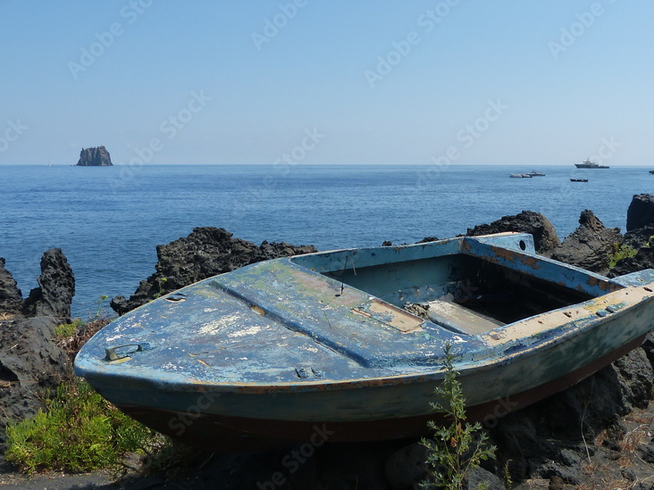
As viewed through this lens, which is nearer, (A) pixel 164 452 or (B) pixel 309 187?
(A) pixel 164 452

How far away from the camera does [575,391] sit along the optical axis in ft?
19.1

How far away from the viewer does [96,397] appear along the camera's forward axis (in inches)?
245

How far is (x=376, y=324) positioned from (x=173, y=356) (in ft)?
5.40

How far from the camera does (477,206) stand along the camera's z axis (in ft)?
164

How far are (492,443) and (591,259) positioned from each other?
825 cm

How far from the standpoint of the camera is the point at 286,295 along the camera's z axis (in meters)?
5.29

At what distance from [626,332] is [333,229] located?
2677 cm

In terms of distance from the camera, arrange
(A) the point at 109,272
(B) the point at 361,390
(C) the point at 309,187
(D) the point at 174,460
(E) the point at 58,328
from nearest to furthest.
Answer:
(B) the point at 361,390 → (D) the point at 174,460 → (E) the point at 58,328 → (A) the point at 109,272 → (C) the point at 309,187

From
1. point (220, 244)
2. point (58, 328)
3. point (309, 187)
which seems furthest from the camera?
point (309, 187)

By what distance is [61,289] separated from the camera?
481 inches

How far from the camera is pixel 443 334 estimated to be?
447 centimetres

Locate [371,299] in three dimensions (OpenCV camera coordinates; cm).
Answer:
(43, 52, 524)

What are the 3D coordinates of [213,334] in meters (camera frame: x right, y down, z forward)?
(-0.89, 0.70, 4.45)

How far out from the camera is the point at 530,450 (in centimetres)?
517

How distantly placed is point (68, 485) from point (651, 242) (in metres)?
13.8

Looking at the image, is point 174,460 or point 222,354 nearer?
point 222,354

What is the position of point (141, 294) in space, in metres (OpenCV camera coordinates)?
(-3.48, 0.91, 10.60)

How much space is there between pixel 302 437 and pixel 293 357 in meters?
0.59

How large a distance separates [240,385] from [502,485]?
2.30 metres

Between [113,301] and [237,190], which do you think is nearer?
[113,301]

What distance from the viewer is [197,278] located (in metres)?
10.9

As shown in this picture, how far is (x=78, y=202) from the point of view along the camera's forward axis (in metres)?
55.9
